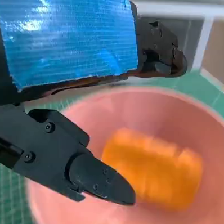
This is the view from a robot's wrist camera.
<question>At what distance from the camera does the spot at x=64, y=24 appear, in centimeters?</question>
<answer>6.4 centimeters.</answer>
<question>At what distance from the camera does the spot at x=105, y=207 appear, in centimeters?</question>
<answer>24.3 centimeters.</answer>
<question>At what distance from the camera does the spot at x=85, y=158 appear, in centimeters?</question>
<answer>9.4 centimeters.</answer>
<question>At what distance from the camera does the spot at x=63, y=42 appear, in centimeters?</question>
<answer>6.4 centimeters.</answer>
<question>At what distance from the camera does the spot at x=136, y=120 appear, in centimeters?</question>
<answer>29.0 centimeters.</answer>
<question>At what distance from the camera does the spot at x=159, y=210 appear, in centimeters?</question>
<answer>24.4 centimeters.</answer>
